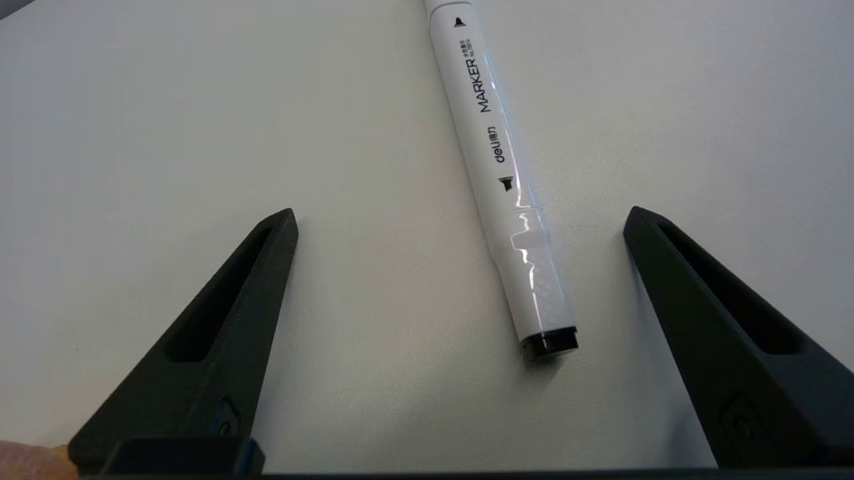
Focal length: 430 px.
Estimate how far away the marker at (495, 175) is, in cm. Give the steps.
Actual span ≈ 1.4 cm
Endpoints: (471, 183), (519, 168)
Span in pixels = √((519 − 471)² + (183 − 168)²) = 50 px
Distance = focal length × actual span / span in pixels = 430 × 1.4 / 50 = 12.0 cm
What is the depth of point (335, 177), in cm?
13.8
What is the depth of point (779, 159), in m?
0.135
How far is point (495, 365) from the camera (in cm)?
11.3
